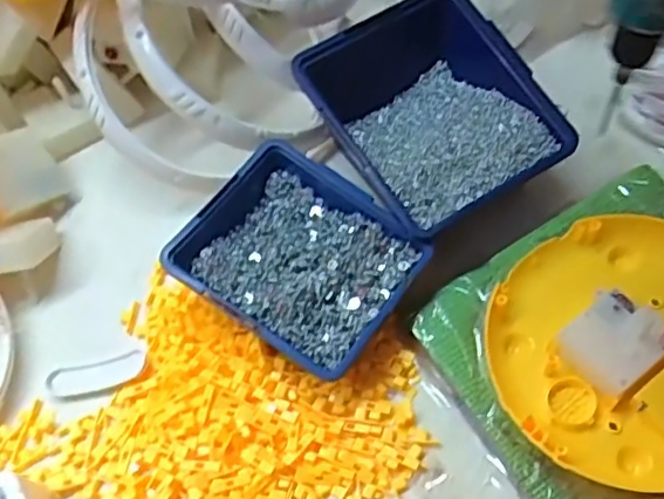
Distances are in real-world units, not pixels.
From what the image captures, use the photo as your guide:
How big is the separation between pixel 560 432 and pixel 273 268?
0.700 feet

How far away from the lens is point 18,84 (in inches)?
22.95

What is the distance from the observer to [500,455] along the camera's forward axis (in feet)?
1.263

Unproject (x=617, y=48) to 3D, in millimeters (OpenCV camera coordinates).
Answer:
(134, -90, 313)

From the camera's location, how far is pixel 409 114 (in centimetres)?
53.1

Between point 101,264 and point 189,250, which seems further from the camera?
point 101,264

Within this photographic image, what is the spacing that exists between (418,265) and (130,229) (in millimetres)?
218

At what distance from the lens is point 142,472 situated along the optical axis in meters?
0.407

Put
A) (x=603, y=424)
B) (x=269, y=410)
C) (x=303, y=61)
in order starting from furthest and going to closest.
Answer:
(x=303, y=61)
(x=269, y=410)
(x=603, y=424)

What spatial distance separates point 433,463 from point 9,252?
1.032ft

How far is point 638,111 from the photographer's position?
517 mm

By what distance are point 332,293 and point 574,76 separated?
0.944 ft

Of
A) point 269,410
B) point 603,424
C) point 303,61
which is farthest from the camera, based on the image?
point 303,61

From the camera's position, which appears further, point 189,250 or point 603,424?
point 189,250

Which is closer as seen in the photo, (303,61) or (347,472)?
(347,472)

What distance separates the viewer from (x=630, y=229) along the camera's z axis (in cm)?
43.2

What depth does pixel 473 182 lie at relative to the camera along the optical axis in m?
0.451

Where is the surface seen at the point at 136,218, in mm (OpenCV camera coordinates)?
(-141, -17, 510)

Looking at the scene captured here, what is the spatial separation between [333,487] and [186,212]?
0.241 meters

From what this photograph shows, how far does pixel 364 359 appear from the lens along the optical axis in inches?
17.05

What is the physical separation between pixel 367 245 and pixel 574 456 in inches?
7.49

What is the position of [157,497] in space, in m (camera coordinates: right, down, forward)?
(-0.110, 0.158, 0.403)

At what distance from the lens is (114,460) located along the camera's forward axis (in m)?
0.420
